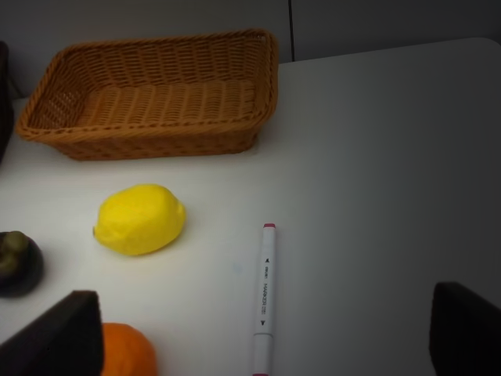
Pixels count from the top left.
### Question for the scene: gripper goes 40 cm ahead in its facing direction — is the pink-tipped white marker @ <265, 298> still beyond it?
No

